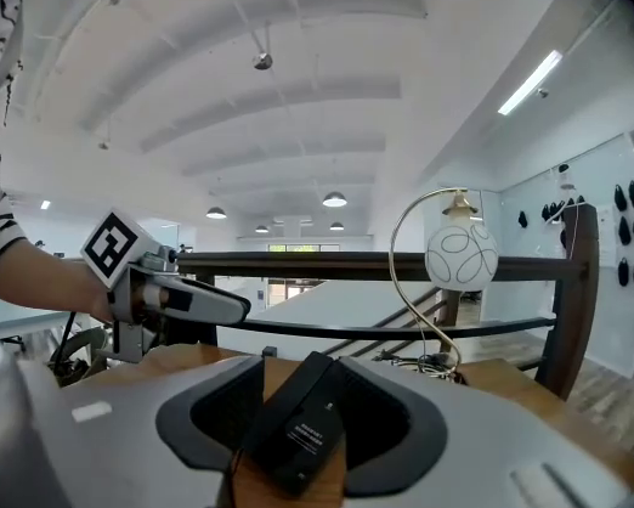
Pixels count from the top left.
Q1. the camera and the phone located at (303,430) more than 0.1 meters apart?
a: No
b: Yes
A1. b

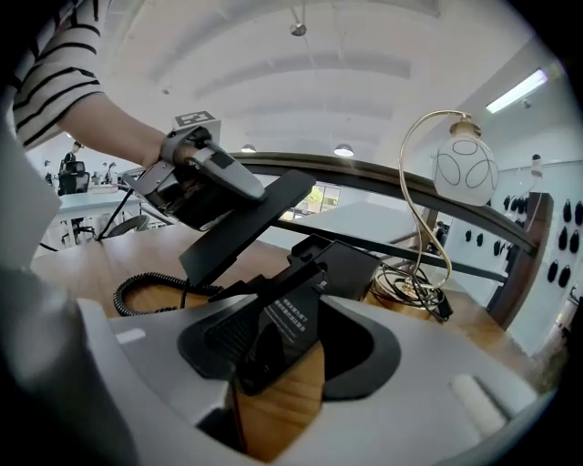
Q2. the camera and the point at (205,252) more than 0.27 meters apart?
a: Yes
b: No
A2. b

